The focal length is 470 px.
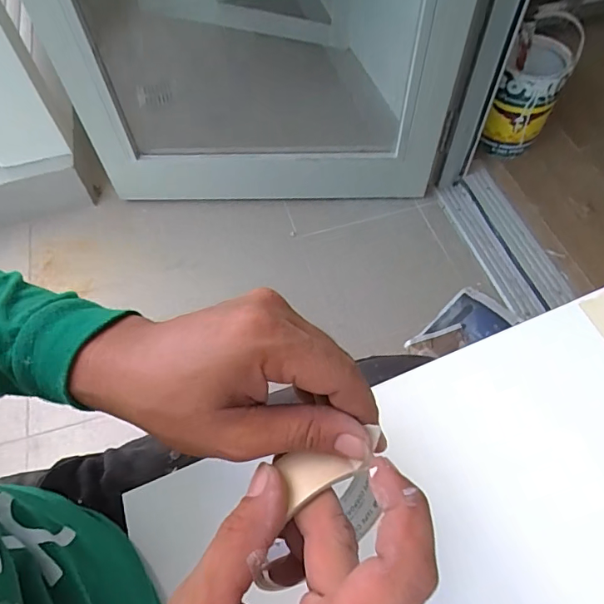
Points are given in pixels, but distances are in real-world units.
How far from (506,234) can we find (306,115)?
2.638 feet

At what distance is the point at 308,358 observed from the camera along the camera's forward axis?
0.665 feet

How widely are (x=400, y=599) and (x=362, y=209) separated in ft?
3.26

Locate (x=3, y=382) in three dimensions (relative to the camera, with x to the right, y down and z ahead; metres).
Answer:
(-0.164, 0.044, 0.255)

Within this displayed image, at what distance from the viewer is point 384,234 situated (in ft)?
3.54

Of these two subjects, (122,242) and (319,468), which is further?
(122,242)

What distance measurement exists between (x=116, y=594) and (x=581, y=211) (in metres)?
1.11

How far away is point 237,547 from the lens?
7.45 inches

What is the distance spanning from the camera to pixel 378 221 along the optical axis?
1086mm

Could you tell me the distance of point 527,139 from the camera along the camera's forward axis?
1.04 meters

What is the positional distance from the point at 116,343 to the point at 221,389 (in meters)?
0.07

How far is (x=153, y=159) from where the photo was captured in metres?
1.05

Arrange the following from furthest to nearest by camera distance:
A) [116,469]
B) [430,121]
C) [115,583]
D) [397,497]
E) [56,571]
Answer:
1. [430,121]
2. [116,469]
3. [115,583]
4. [56,571]
5. [397,497]

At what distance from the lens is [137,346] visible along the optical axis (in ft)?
0.76

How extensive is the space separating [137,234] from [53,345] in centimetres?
101.6

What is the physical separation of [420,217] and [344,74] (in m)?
0.52

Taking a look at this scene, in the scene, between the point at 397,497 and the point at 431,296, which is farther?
the point at 431,296

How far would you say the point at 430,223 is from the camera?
3.535 feet

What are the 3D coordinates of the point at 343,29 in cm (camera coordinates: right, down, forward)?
(9.8, -65.3, 113.2)

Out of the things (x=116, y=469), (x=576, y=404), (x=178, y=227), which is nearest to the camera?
(x=576, y=404)

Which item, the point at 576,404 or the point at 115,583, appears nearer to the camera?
the point at 115,583

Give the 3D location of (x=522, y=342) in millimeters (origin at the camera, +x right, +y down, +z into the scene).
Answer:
(167, 31, 353)

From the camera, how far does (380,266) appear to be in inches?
42.21
